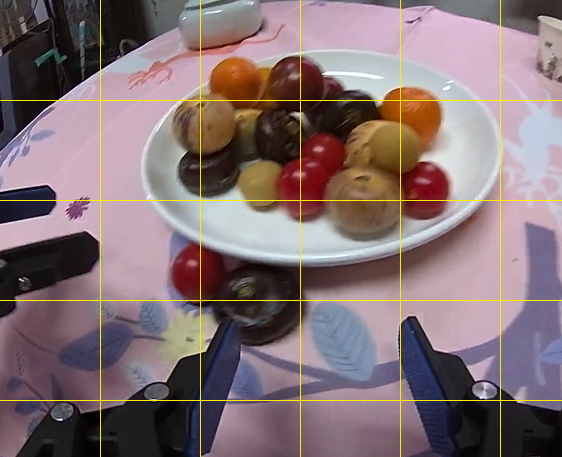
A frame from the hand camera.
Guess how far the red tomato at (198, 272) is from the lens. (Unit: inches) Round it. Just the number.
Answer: 7
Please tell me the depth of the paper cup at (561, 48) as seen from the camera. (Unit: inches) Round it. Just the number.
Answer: 10
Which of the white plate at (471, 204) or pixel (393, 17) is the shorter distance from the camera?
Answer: white plate at (471, 204)
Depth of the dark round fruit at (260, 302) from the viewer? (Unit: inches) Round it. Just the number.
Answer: 6
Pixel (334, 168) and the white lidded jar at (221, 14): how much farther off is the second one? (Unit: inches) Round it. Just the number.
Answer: 9
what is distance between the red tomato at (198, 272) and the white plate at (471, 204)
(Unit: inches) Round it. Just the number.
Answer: 6
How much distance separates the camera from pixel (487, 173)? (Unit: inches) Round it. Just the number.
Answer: 7
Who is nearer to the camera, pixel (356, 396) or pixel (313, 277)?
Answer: pixel (356, 396)
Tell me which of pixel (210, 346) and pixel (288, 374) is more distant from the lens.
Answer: pixel (288, 374)
